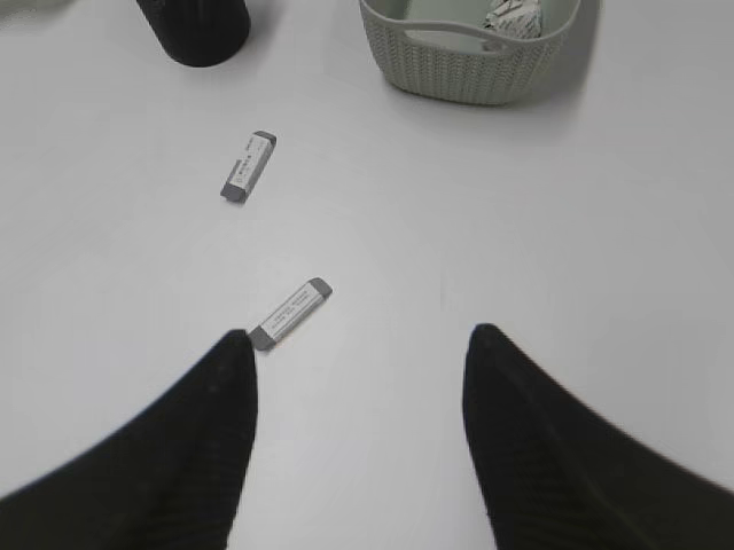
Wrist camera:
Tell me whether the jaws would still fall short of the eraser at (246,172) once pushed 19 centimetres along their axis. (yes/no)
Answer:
yes
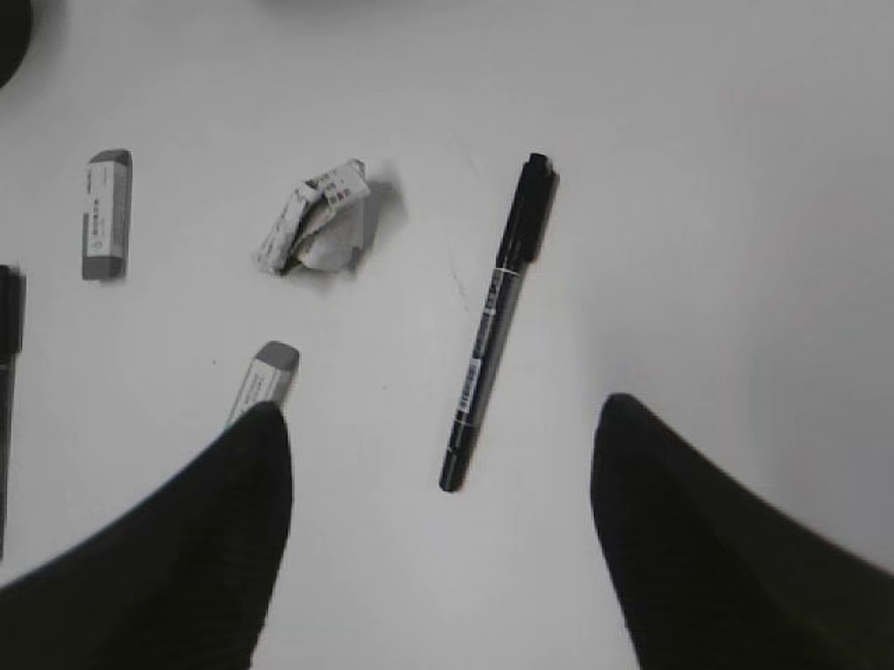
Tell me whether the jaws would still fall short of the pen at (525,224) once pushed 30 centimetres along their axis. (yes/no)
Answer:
no
